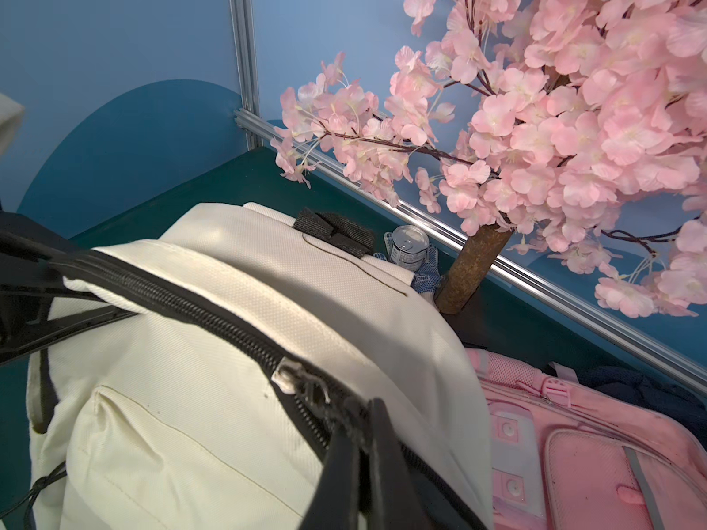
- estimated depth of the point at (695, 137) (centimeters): 21
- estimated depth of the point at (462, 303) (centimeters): 57
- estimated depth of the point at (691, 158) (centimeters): 21
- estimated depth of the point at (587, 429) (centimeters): 41
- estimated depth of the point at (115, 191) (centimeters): 64
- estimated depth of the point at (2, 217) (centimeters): 16
